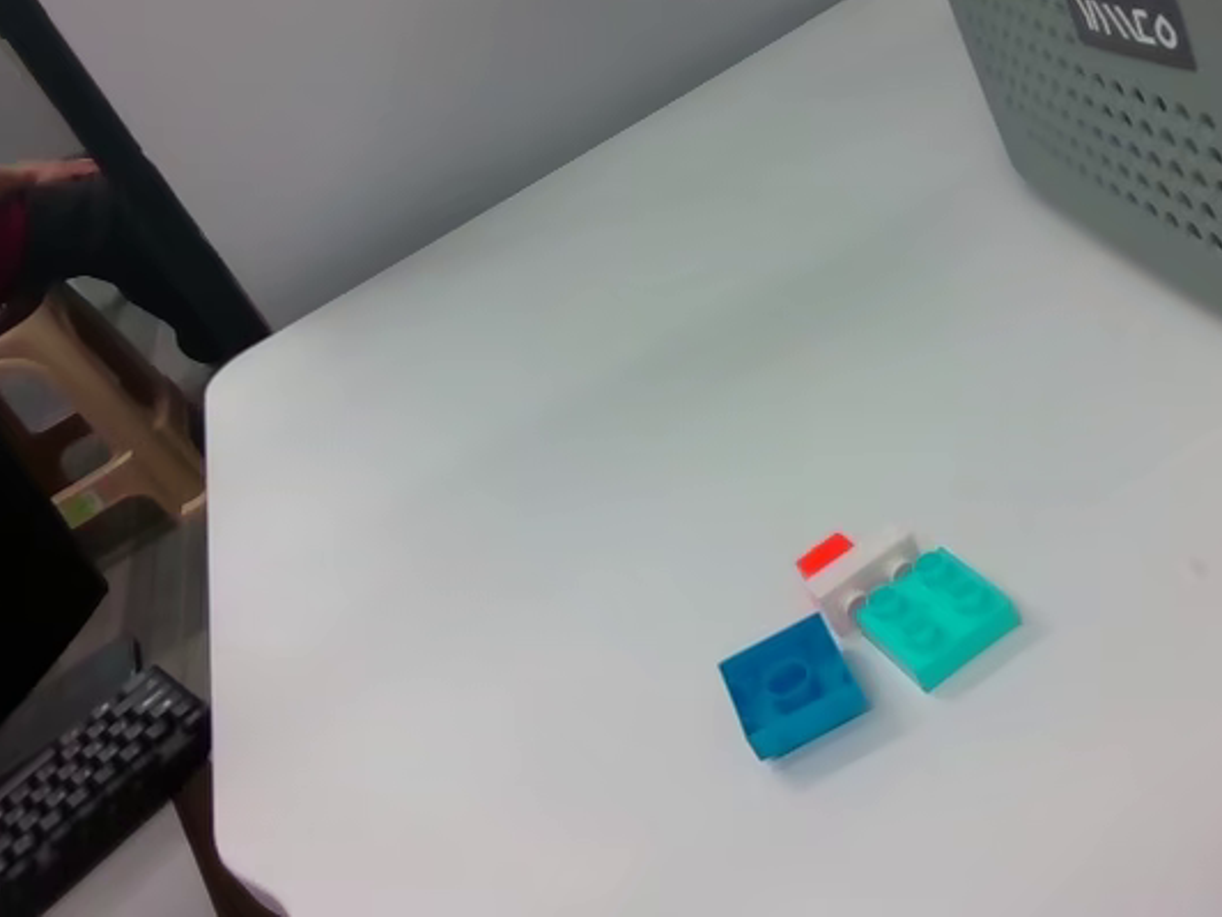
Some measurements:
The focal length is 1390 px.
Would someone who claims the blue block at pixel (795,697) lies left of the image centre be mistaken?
yes
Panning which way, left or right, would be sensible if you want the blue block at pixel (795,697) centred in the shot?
right
